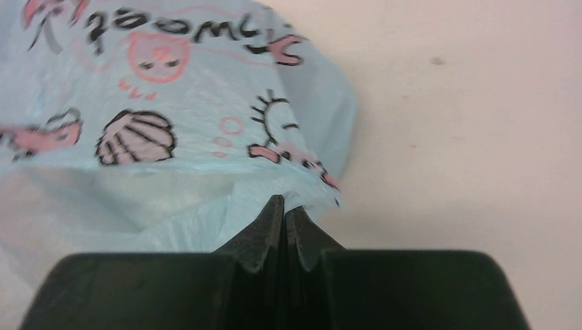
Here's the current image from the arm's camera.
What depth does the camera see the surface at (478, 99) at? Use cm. 31.3
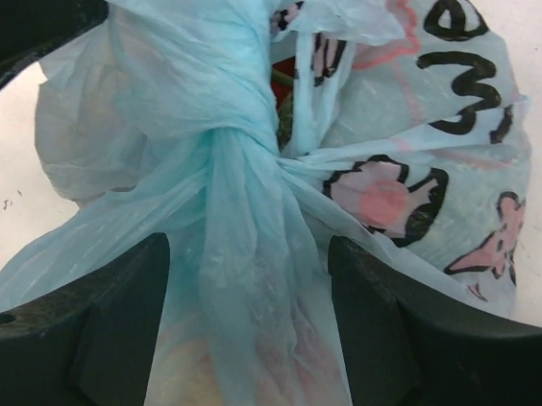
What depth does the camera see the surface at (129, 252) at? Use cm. 11.9
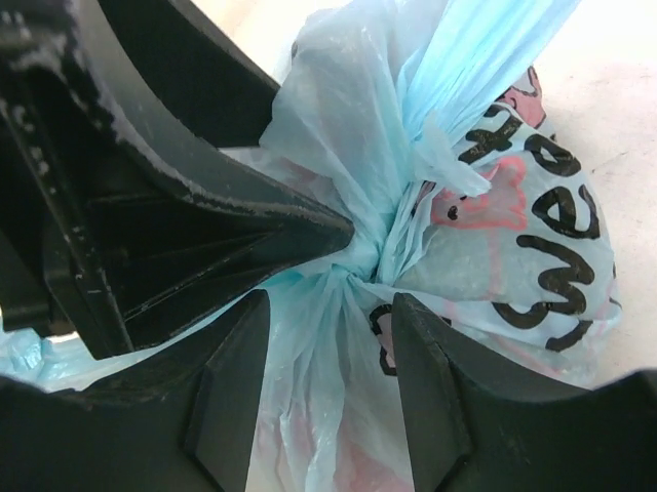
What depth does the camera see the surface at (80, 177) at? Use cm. 7.6
